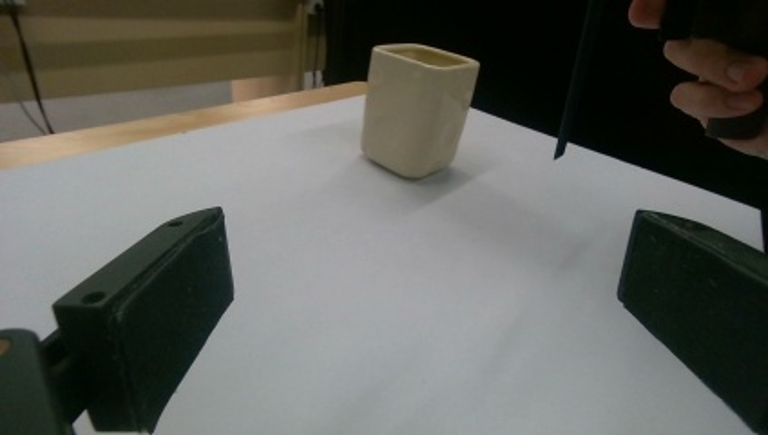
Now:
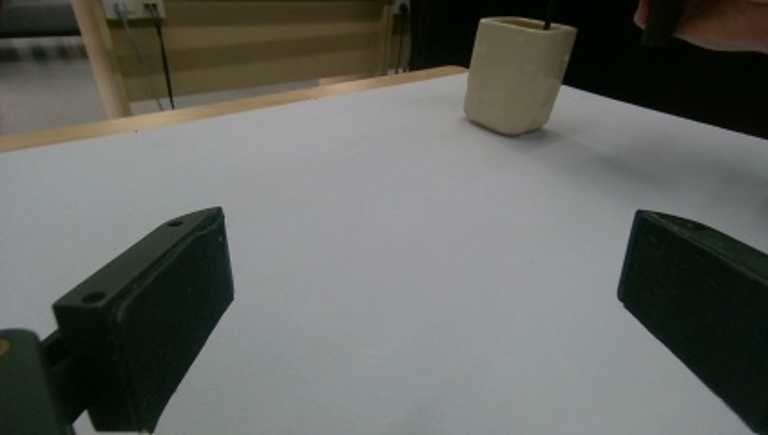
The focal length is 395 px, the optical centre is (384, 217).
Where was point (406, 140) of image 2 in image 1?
[290, 191]
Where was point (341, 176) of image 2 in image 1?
hidden
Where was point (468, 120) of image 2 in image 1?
[366, 159]
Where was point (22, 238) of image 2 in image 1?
out of view
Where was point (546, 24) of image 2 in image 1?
[447, 53]
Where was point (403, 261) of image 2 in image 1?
[257, 397]
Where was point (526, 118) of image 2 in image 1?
[428, 161]
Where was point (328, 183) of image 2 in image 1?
hidden
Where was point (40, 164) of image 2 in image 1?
out of view
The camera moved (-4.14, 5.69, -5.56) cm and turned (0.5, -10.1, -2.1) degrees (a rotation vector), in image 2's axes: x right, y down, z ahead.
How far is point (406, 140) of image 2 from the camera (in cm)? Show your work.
Same point in image 1: (290, 191)
Lens distortion: small
Without the rotation = (290, 191) rotated by (-0.5, 10.1, 2.1) degrees = (362, 193)
Shift in y = 193 - 140 = 53 px
Pixels from centre = 193 - 217 = -24 px
Depth = (focal length * move down - pixels from centre * move ahead) / shift = (395 * 5.69 - (-24) * (-5.56)) / 53 = (2247.55 - 133.44) / 53 = 2114.11 / 53 = 39.9 cm
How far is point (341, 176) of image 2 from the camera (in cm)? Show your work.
Same point in image 1: hidden, so can't triangulate
Depth ~ 32.8 cm
